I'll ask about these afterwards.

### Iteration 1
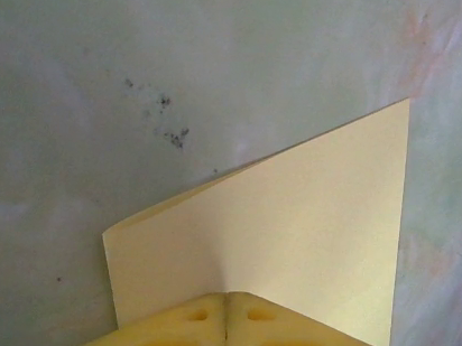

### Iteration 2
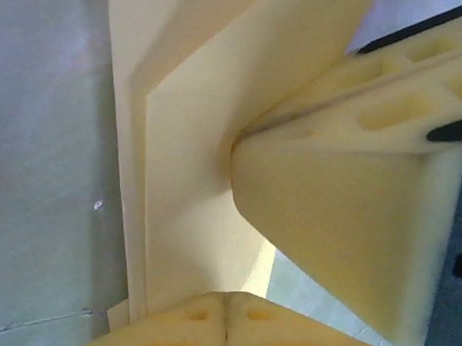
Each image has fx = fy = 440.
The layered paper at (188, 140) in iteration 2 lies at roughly 7.6 cm from the camera.
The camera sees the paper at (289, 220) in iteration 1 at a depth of 10.4 cm.
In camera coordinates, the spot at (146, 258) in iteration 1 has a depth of 7.9 cm.
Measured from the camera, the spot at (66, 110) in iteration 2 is 6.3 cm away.
